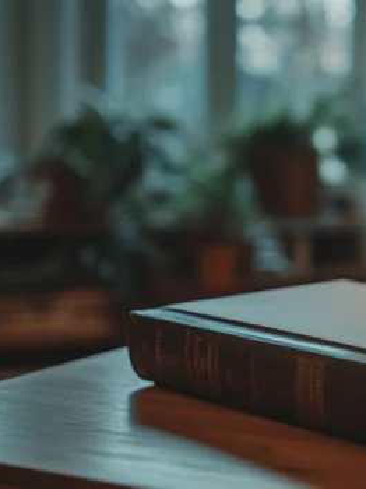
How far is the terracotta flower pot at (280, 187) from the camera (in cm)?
283.0
